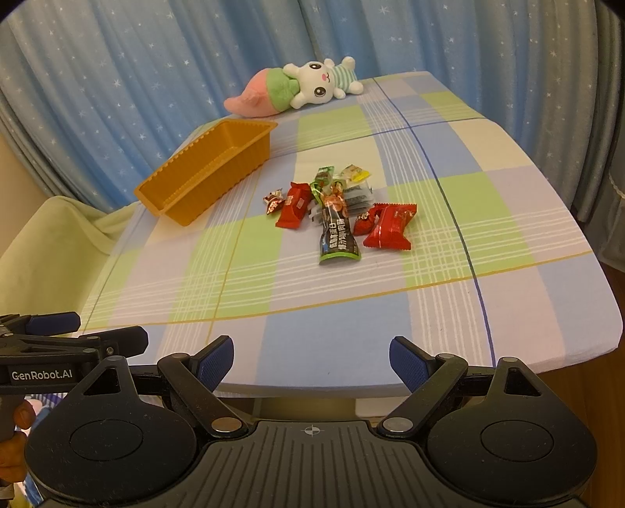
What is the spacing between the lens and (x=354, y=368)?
9.68 inches

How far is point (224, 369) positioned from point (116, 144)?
4.447ft

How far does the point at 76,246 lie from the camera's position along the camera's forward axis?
3.511ft

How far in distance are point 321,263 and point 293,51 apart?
0.741 meters

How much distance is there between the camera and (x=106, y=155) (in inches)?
39.79

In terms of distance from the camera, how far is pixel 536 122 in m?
0.825

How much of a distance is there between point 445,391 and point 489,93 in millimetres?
1123

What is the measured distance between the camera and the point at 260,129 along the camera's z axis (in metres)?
0.513

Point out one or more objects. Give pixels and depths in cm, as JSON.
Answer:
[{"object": "orange tray", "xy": [177, 205], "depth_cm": 43.2}]

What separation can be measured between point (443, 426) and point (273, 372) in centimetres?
23.0

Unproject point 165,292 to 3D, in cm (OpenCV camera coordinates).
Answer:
(-21.3, 3.1, 38.5)

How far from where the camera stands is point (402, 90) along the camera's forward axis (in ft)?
1.972

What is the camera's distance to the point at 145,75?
0.749m

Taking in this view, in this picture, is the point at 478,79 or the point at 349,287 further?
the point at 478,79

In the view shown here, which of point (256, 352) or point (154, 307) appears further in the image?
point (154, 307)

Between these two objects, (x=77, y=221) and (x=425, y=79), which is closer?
(x=425, y=79)

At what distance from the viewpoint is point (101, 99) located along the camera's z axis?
31.74 inches

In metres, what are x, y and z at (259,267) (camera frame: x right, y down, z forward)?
(-0.065, -0.004, 0.358)
